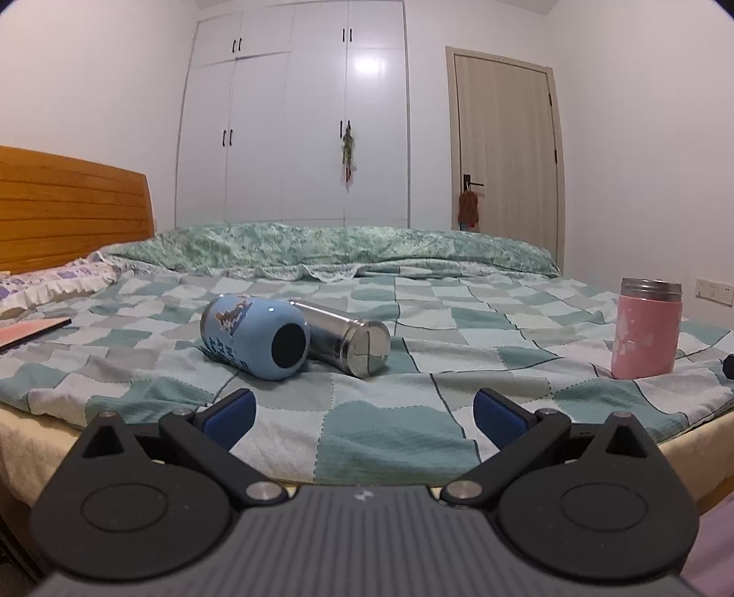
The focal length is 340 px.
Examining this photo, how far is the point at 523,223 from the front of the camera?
91.61 inches

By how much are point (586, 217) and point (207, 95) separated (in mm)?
3017

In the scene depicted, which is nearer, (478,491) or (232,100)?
(478,491)

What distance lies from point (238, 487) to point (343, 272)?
1034mm

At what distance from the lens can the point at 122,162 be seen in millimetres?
1581

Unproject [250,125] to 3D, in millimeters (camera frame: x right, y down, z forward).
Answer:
(-857, -1333, 2173)

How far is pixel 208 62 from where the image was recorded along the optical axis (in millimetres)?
2040

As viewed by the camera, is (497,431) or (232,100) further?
(232,100)

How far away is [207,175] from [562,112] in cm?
285.2

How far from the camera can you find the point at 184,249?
47.28 inches

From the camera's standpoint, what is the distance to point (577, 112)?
76.45 inches

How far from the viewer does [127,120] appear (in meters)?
1.526

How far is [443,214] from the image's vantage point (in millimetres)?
2316

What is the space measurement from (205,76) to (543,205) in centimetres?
286.0

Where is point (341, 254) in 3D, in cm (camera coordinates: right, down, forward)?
(-8.9, -18.0, 116.4)

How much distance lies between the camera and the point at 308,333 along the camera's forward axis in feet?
1.188

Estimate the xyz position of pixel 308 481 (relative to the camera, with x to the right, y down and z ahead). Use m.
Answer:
(-0.037, 0.109, 0.192)

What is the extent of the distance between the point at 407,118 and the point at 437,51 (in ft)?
2.212

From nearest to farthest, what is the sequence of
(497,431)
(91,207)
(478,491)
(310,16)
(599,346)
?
(478,491) → (497,431) → (599,346) → (91,207) → (310,16)

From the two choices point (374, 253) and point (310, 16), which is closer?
point (374, 253)

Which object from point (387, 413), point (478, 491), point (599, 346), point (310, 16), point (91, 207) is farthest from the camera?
point (310, 16)

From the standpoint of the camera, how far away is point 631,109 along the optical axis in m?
1.363

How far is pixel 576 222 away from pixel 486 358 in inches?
94.74
